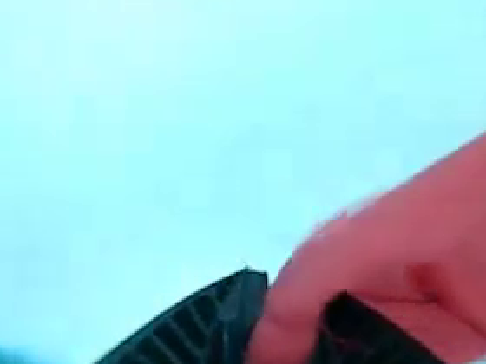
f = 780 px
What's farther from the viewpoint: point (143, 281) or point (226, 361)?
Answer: Point (143, 281).
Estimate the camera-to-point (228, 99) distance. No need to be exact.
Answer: About 0.31 m.
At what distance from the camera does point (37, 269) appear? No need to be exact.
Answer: About 0.34 m.
